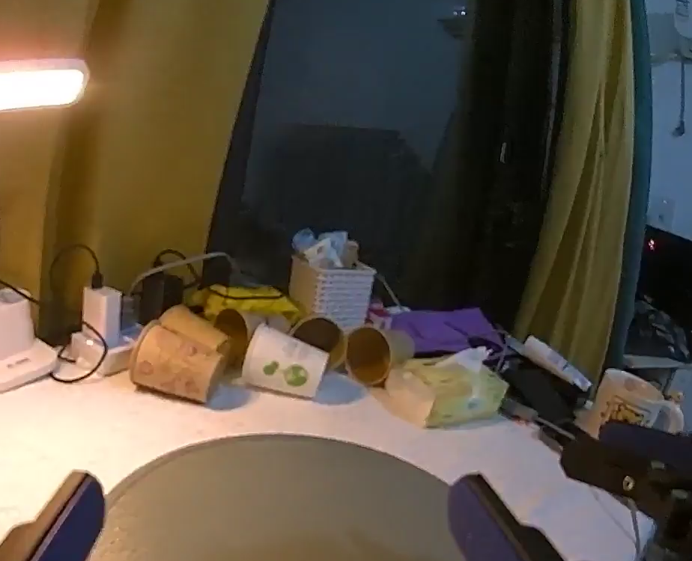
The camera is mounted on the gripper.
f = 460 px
1. what is distance of the spot at pixel [383, 284] to the camera
[mm] Format: JSON
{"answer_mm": 724}
2. what is distance of the spot at pixel [559, 202] to the camera
[mm] Format: JSON
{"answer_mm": 1129}
3. what is distance of the spot at pixel [208, 267] to the camera
[mm] Format: JSON
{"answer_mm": 638}
4. what is distance of the spot at pixel [365, 95] to the camera
[mm] Format: JSON
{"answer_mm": 892}
5. what is distance of the spot at pixel [375, 102] to the camera
[mm] Format: JSON
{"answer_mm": 927}
6. what is distance of the spot at pixel [484, 42] to the camera
[mm] Format: JSON
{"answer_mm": 1212}
7. Kindly provide the distance between the spot at pixel [592, 295] and the spot at pixel [375, 102]. [mm] Format: JSON
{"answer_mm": 767}
8. Estimate the distance from the camera to the spot at pixel [592, 295]. [mm] Format: JSON
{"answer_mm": 1150}
